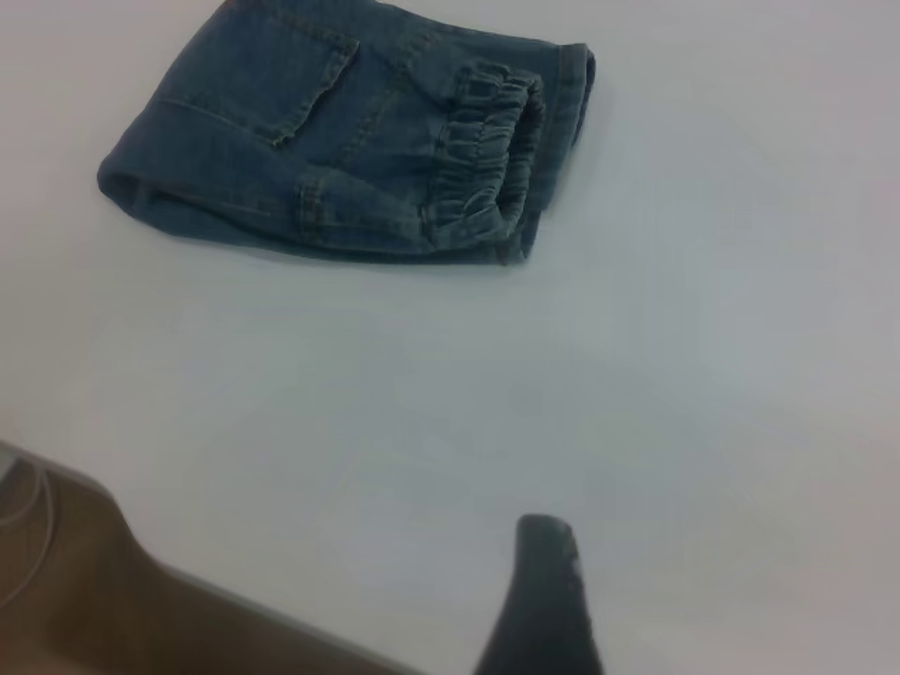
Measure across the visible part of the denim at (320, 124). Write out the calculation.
Actual size: about 24.9 cm
Endpoints: (150, 100), (564, 159)
Size in pixels = sqrt((564 - 150)^2 + (159 - 100)^2) = 418 px
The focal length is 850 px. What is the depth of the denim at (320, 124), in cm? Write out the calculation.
Depth = focal length * actual size / size in pixels = 850 * 24.9 / 418 = 50.6 cm
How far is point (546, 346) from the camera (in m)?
0.470
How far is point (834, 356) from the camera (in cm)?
47.7
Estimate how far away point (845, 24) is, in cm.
61.1
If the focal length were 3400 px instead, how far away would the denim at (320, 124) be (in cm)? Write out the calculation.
Depth = focal length * actual size / size in pixels = 3400 * 24.9 / 418 = 202.5 cm
